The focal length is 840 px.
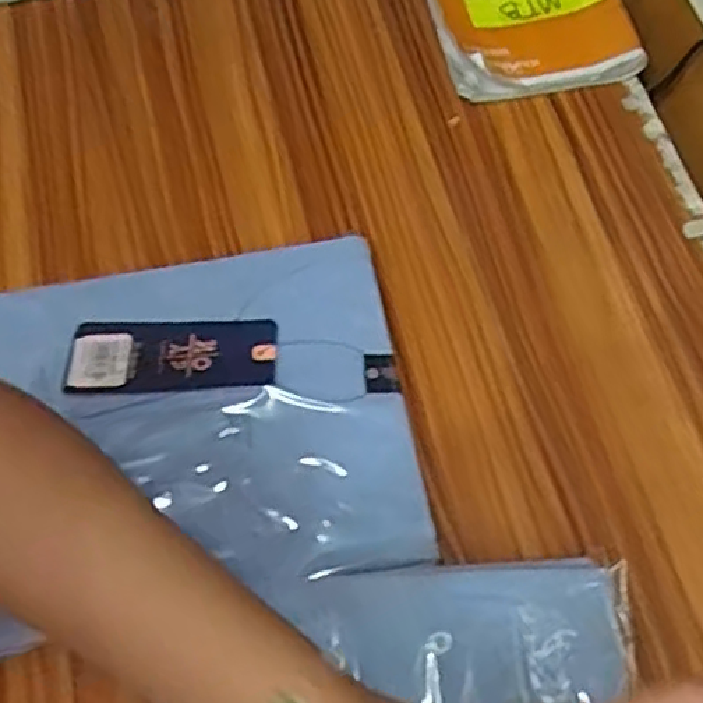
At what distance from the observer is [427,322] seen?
0.53m

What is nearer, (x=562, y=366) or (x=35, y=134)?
(x=562, y=366)

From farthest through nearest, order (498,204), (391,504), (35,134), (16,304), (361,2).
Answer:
(35,134) → (361,2) → (498,204) → (16,304) → (391,504)

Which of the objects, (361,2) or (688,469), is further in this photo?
(361,2)

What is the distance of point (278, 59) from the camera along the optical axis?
652 mm

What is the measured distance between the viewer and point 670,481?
0.49 meters

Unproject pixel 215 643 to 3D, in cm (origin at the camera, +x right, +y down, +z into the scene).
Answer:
(-4.5, 9.8, 29.7)

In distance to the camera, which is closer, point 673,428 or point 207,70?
point 673,428

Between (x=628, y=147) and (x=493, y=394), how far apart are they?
0.740 ft

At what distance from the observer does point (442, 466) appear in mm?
481

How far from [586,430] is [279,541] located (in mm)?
194

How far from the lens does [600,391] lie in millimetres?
518

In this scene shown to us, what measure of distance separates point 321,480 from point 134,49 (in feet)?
1.39

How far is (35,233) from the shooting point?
725mm

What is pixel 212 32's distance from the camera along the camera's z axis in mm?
691

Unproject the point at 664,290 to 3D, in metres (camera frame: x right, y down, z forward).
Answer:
(0.208, -0.040, 0.544)

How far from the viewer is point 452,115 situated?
60.8cm

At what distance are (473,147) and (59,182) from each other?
0.37m

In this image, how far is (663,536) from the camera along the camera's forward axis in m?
0.48

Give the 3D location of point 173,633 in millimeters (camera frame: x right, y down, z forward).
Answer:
(-59, 94, 296)

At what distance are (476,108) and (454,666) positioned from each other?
39.1cm

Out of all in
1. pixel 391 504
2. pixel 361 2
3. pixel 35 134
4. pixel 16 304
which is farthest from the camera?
pixel 35 134

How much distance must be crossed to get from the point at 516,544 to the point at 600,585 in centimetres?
6.2
